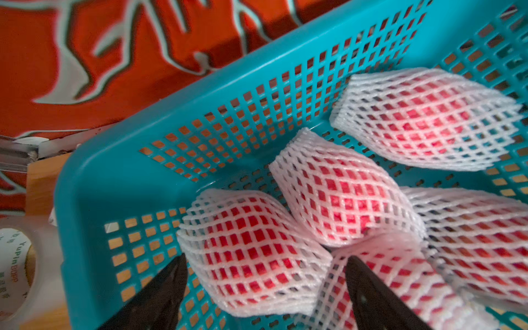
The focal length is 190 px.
my fingertips and the teal basket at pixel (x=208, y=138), less than 4 centimeters apart? Answer: No.
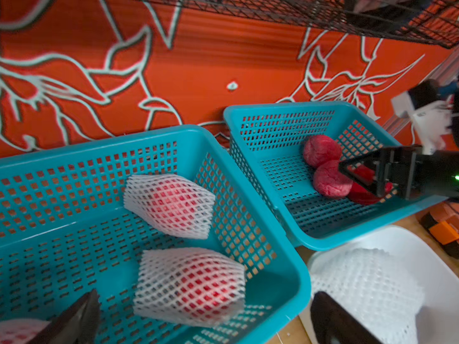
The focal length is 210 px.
my fingertips and the shallow white plastic tray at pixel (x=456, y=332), less than 100 centimeters apart? Answer: Yes.
